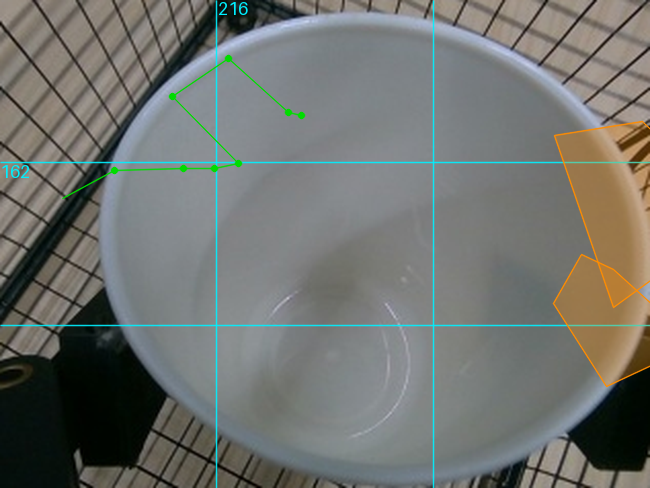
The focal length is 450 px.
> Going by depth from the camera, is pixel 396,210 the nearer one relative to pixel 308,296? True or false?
true
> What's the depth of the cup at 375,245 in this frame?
Close to 10.1 cm.
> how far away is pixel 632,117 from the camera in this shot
23.2 cm, roughly.
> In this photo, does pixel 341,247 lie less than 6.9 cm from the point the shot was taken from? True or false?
false
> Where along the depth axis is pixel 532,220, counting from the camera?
6.9 cm from the camera.
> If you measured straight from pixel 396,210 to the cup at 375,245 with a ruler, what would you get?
Around 1.2 cm.
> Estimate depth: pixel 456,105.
Pixel 456,105 sits about 7.0 cm away.
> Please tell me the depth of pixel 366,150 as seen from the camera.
That's 8.4 cm.
